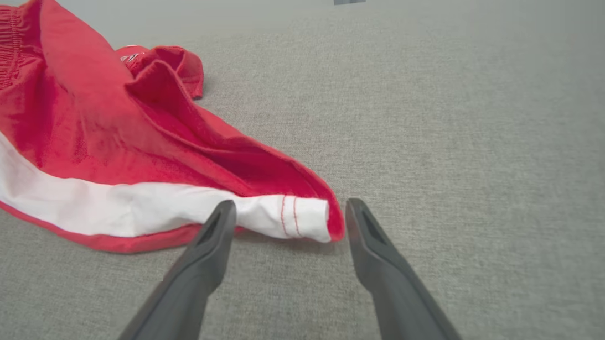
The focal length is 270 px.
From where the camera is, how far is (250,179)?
0.13 meters

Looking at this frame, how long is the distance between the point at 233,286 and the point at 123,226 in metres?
0.07

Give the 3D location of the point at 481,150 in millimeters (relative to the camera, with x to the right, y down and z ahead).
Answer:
(90, -10, 142)

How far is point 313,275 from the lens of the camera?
4.62 inches

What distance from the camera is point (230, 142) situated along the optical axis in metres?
0.12

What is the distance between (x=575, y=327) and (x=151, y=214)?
0.587 feet

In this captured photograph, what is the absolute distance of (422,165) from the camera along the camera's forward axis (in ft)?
0.47

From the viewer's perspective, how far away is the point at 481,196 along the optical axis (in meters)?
0.13

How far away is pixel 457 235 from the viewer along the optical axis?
118 mm

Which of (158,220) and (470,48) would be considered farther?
(470,48)

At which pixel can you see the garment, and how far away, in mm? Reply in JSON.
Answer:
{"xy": [99, 139], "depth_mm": 154}

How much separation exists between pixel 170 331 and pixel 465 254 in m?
0.11

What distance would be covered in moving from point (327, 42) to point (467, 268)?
0.21 meters

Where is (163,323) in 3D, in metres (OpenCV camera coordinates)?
(-0.031, 0.034, 0.057)

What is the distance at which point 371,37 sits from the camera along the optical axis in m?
0.24

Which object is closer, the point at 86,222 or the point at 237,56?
the point at 86,222

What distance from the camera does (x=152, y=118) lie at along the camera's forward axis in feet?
0.42

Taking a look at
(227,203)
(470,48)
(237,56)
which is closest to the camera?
(227,203)
